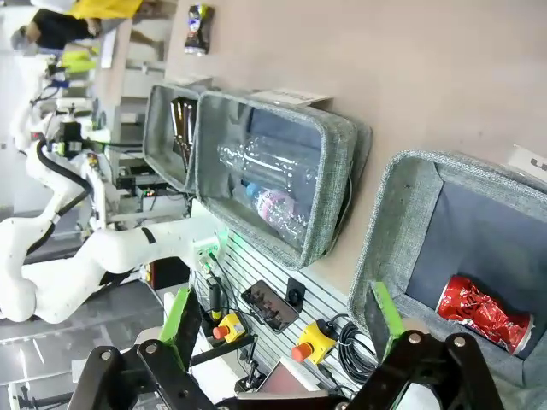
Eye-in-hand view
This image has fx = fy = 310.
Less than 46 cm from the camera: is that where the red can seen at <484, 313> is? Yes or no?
yes

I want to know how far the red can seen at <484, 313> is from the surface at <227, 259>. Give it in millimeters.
793 mm

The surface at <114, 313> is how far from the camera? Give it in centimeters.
377.4 cm

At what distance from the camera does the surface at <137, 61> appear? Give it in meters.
1.920 m

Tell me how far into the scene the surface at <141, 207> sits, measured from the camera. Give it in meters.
2.642 m

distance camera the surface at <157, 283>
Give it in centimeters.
227.4 cm

